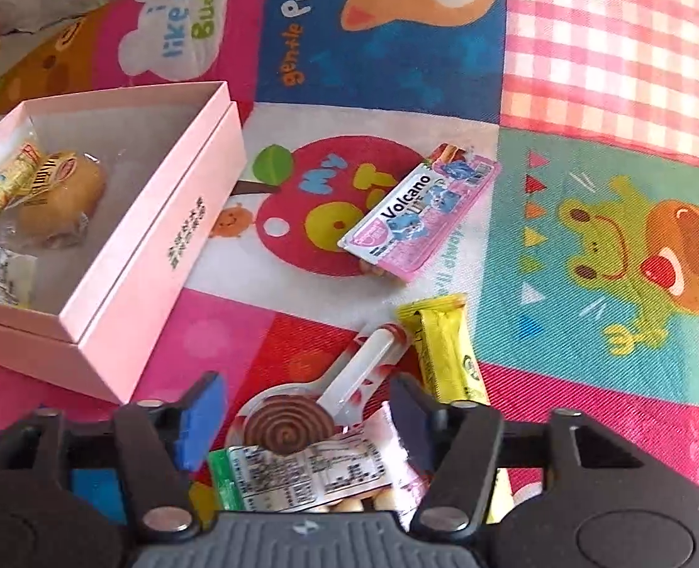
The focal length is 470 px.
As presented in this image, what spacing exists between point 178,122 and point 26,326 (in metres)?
0.190

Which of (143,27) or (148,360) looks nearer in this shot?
(148,360)

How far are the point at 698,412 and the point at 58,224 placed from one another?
0.398 m

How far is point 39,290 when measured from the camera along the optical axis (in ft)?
0.811

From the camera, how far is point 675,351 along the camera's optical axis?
0.700 ft

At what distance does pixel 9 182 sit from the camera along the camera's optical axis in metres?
0.275

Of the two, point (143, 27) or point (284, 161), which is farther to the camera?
point (143, 27)

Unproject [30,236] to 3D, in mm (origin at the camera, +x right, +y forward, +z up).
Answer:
(-214, 263, 32)

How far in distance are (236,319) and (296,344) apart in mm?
36

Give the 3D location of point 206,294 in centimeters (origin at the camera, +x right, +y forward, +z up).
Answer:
(-7.8, 25.1, -0.6)

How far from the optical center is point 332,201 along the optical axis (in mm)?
298

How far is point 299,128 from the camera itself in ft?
1.143

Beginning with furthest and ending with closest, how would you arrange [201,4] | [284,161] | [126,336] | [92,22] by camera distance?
[92,22] → [201,4] → [284,161] → [126,336]

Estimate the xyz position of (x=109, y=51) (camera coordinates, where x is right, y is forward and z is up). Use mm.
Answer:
(-242, 393, 240)

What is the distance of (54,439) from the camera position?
0.228 feet

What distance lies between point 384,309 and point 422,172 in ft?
0.308

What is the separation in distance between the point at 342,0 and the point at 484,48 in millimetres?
119

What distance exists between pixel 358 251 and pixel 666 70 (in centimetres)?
28.7

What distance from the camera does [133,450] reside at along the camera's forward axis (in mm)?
72

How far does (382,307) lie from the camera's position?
243 millimetres

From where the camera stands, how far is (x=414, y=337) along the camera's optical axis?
0.218 m

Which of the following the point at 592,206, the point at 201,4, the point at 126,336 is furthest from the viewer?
the point at 201,4

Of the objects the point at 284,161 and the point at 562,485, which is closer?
the point at 562,485
